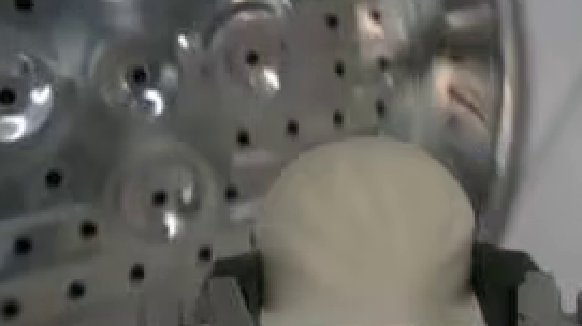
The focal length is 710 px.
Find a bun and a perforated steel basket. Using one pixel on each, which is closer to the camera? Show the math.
Bun: pixel (361, 236), depth ~ 22.7 cm
Perforated steel basket: pixel (56, 61), depth ~ 27.8 cm
Comparison: 22.7 < 27.8
Closer to the camera: bun
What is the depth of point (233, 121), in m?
0.308
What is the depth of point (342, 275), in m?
0.223
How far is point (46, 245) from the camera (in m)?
0.277
